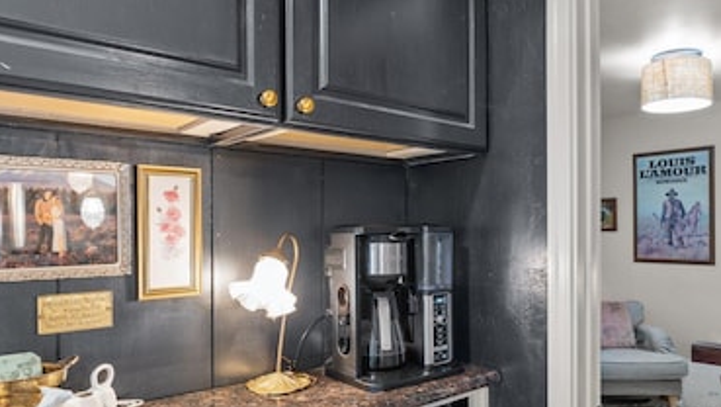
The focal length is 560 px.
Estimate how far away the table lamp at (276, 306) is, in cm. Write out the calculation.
Opposite edges: (281, 236), (296, 393)
True span: about 38.3 cm
Apparent span = sqrt((296 - 281)^2 + (393 - 236)^2) = 158 px
Distance = focal length * true span / apparent span = 560 * 38.3 / 158 = 135.7 cm
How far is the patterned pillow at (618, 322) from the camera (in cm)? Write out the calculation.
Opposite edges: (618, 301), (618, 348)
True span: about 39.1 cm
Apparent span = 348 - 301 = 47 px
Distance = focal length * true span / apparent span = 560 * 39.1 / 47 = 465.9 cm
